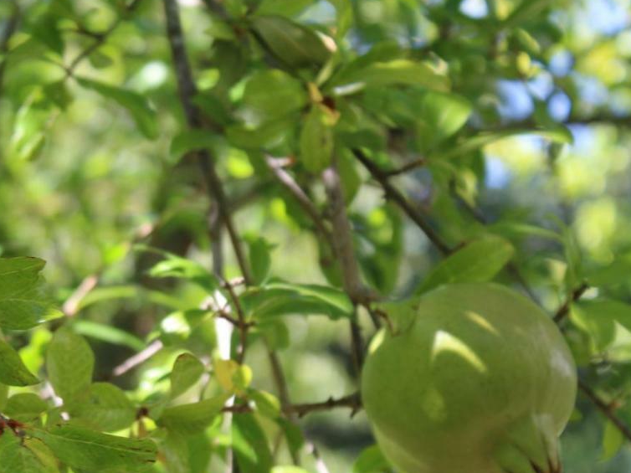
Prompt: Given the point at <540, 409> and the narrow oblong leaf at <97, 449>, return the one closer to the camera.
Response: narrow oblong leaf at <97, 449>

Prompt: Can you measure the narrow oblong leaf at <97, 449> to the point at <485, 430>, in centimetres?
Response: 18.7

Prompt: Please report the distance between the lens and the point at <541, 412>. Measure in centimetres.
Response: 69.5

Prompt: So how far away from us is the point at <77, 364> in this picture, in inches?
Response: 26.3

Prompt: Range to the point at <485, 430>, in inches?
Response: 27.0

